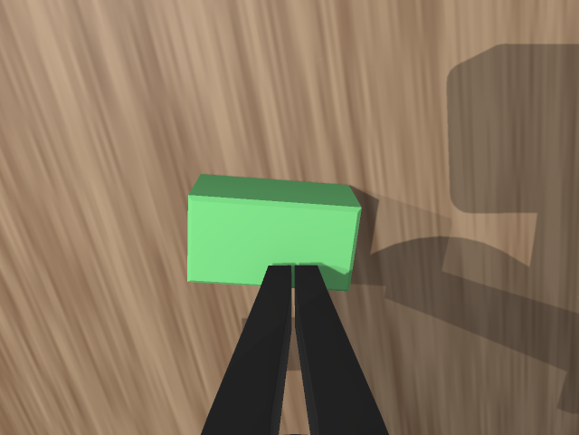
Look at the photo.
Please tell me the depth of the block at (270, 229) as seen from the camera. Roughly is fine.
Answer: 15 cm
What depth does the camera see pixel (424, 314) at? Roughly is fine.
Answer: 20 cm
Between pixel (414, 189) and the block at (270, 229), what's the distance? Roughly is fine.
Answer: 7 cm
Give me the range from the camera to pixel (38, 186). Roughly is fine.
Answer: 18 cm
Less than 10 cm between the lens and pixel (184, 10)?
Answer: No
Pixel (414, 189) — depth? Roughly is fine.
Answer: 18 cm
